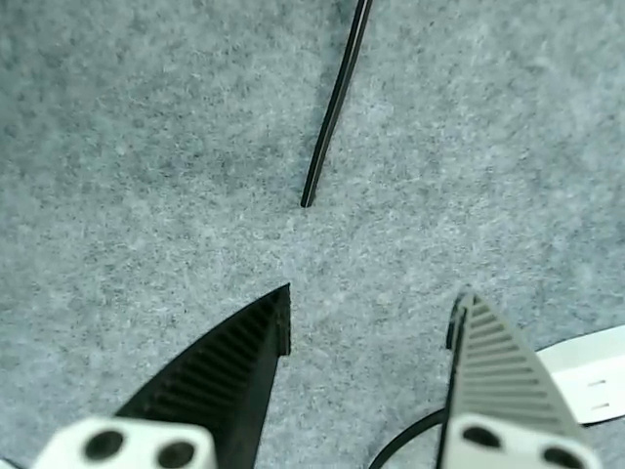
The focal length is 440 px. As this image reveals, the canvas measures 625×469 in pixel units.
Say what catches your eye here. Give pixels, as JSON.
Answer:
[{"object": "black cord", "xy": [332, 117]}]

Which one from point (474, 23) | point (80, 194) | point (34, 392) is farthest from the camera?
point (34, 392)

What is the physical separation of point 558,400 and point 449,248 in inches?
3.38

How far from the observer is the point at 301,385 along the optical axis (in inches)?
7.83

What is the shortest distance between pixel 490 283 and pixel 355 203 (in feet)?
0.209

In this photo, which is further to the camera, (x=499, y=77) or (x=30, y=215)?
(x=30, y=215)

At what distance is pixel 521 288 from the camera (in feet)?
0.570

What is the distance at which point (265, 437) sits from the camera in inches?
8.49

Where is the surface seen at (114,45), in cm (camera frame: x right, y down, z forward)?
(-6.0, -5.7, 13.5)

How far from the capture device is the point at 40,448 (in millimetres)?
222

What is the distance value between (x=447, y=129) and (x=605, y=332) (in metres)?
0.115

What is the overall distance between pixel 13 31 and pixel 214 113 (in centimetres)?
6.4

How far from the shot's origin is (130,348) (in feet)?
0.621

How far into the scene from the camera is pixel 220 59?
0.136 m

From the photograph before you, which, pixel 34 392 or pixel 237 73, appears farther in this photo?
pixel 34 392

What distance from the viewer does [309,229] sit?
162 mm

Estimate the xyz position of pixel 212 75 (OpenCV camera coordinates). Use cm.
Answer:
(-3.1, -4.9, 13.8)

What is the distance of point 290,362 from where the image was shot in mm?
192
